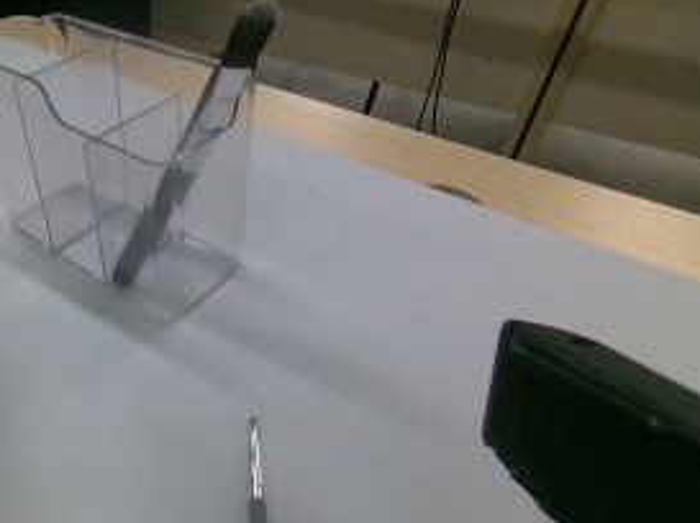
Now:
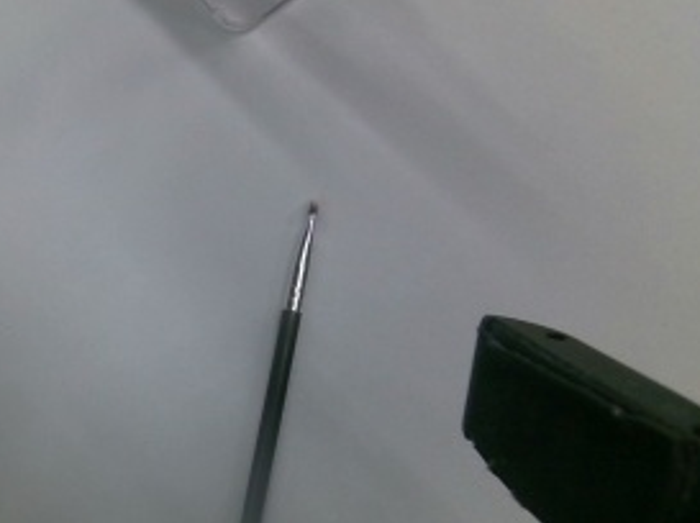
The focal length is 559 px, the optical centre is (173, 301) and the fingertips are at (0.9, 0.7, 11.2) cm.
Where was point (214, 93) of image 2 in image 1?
[160, 360]
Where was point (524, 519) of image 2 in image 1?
out of view
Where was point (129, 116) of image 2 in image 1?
[97, 383]
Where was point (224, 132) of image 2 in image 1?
[172, 383]
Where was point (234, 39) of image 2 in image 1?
[169, 327]
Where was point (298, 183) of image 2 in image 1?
[236, 406]
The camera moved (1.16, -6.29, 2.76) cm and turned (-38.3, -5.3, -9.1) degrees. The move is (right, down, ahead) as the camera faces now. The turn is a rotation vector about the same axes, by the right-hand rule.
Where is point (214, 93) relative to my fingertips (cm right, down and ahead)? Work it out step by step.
Same point in image 1: (160, 360)
Lens distortion: small
Without the rotation = (160, 360) rotated by (38.3, 5.3, 9.1) degrees = (240, -49)
Shift in y = -49 − 93 = -142 px
Pixels from centre = -49 − 301 = -350 px
Depth = (focal length × move down − pixels from centre × move ahead) / shift = (559 × (-6.29) − (-350) × 2.76) / (-142) = (-3516.11 − (-966)) / (-142) = -2550.11 / (-142) = 18.0 cm
Right of the camera = (x − centre x) × depth / focal length = (214 − 173) × 18.0 / 559 = 1.3 cm
Down from the camera = (y − centre y) × depth / focal length = (93 − 301) × 18.0 / 559 = -6.7 cm
Offset = (right, down, depth) − fingertips = (1.3, -6.7, 18.0) − (0.9, 0.7, 11.2) = (0.4, -7.4, 6.8) cm
Would the fingertips close on that exact spot? no
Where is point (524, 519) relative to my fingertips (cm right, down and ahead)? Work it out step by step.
Same point in image 1: out of view, so can't triangulate
Depth by eye ≈ 15.8 cm
Right of the camera = (x − centre x) × depth / focal length = (524 − 173) × 15.8 / 559 = 9.9 cm
Down from the camera = (y − centre y) × depth / focal length = (519 − 301) × 15.8 / 559 = 6.2 cm
Offset = (right, down, depth) − fingertips = (9.9, 6.2, 15.8) − (0.9, 0.7, 11.2) = (9.0, 5.5, 4.6) cm
Would the fingertips close on that exact spot? no
